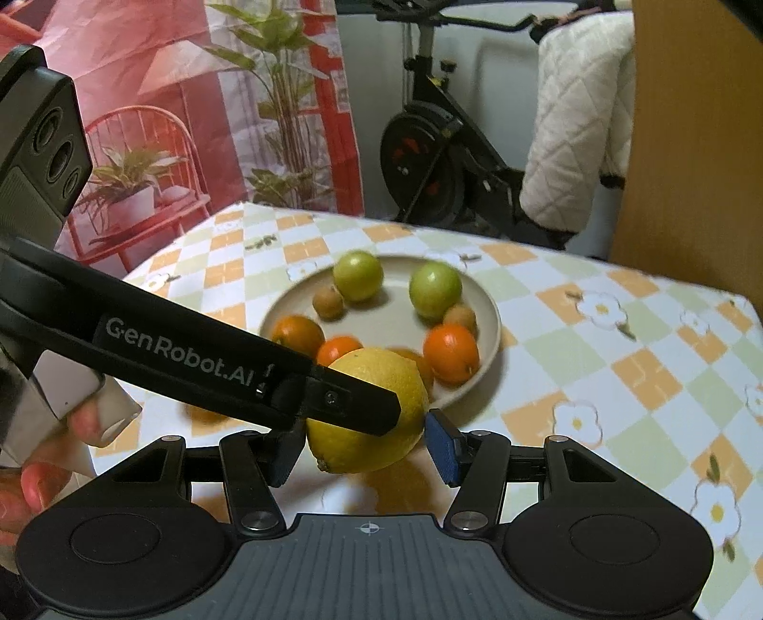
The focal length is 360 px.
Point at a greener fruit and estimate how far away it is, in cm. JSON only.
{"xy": [358, 274], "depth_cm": 31.5}
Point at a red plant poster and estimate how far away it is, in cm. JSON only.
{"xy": [208, 106], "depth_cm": 75.8}
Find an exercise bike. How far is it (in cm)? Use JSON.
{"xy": [446, 177], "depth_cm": 113.2}
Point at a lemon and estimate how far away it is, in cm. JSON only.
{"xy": [343, 450], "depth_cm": 13.6}
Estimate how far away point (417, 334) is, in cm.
29.9
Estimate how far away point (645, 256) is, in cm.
42.7
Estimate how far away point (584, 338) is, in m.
0.271
